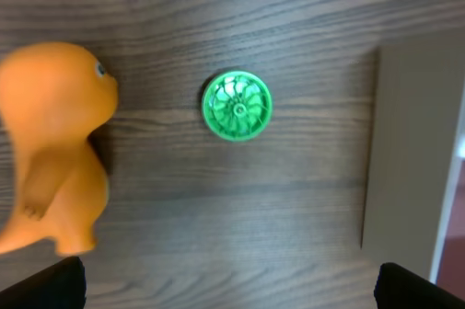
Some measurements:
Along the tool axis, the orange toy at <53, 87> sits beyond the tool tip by 4 inches.
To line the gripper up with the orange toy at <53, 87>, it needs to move 4 inches left.
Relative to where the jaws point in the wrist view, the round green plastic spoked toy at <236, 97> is 1 inch up.
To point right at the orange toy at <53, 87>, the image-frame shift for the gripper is up.
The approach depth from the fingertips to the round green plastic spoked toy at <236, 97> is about 6 inches.
